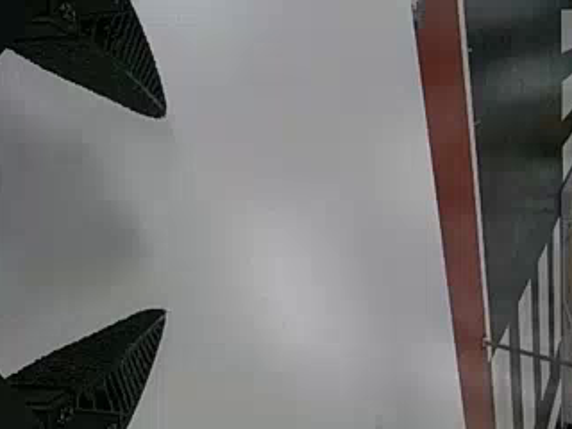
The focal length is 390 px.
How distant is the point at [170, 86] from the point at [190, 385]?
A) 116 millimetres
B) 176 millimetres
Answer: B
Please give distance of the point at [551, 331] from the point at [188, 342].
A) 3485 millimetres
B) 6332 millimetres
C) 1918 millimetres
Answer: B
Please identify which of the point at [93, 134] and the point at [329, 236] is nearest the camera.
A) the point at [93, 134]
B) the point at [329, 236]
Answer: A
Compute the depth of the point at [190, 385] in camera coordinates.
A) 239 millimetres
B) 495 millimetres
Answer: A
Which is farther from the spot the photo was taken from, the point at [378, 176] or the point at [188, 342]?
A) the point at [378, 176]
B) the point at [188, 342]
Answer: A
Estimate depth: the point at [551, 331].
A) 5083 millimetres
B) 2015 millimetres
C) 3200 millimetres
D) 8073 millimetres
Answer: A
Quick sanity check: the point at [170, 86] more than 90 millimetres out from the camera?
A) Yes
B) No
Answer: A
